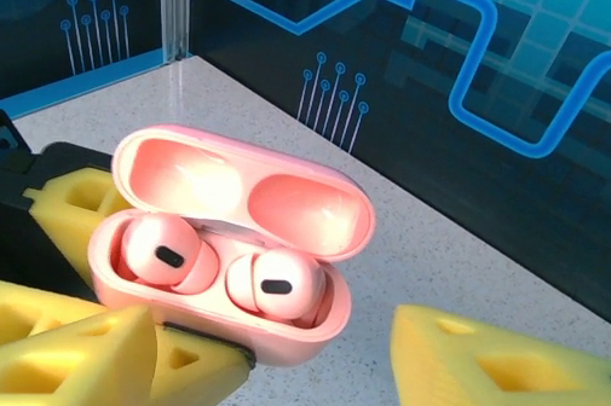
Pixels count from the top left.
In normalised coordinates running from -1 at the left edge to +1 at the right edge, is the pink earbud located at (165, 253)'s horizontal coordinate negative or positive? negative
Taking min over x of the image's centre point and the pink earbud located at (165, 253), which would be picked, the object or the centre? the object
